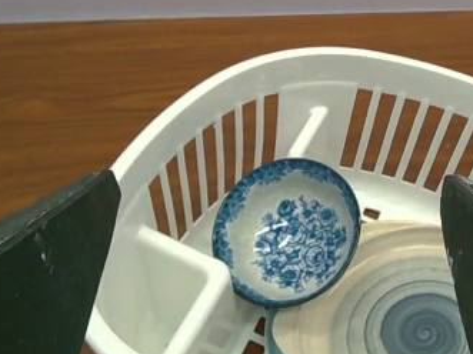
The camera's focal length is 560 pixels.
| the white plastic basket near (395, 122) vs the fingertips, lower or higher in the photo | Higher |
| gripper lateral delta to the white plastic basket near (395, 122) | Right 90 mm |
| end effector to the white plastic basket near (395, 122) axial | 246 mm |
